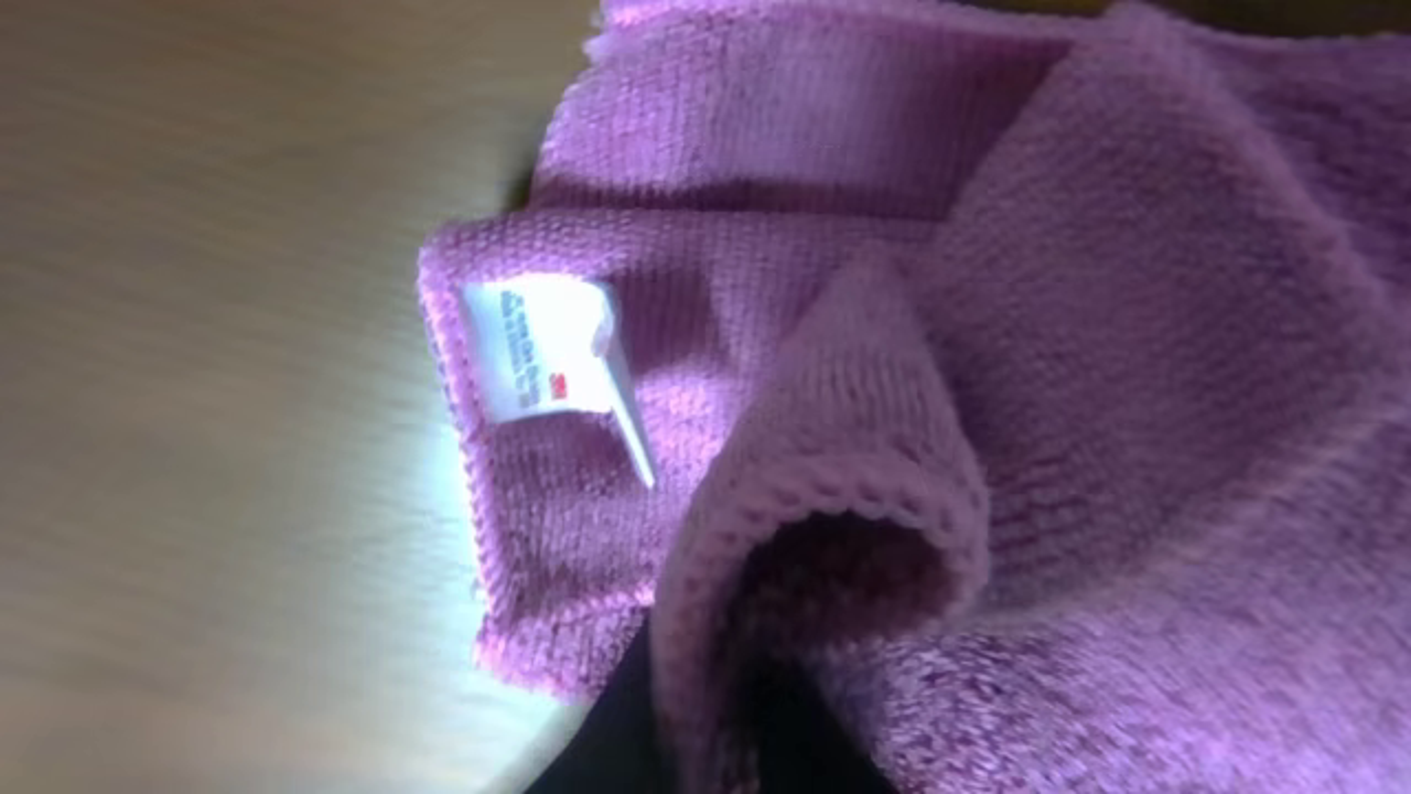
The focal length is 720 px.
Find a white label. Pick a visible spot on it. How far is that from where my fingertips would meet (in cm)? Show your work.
Where the fingertips would meet: pixel (697, 657), depth: about 9.5 cm
White label: pixel (552, 362), depth: about 11.0 cm
Forward = object depth - fingertip depth = 11.0 - 9.5 = 1.5 cm
Right of the fingertips: about -2.2 cm
Down from the fingertips: about -4.0 cm
Total distance = sqrt(forward^2 + right^2 + down^2) = sqrt(1.5^2 + (-2.2)^2 + (-4.0)^2) = 4.8 cm
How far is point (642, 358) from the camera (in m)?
0.11
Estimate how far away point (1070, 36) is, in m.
0.10
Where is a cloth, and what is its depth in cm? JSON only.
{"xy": [997, 245], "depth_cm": 10.0}
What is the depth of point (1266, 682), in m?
0.11
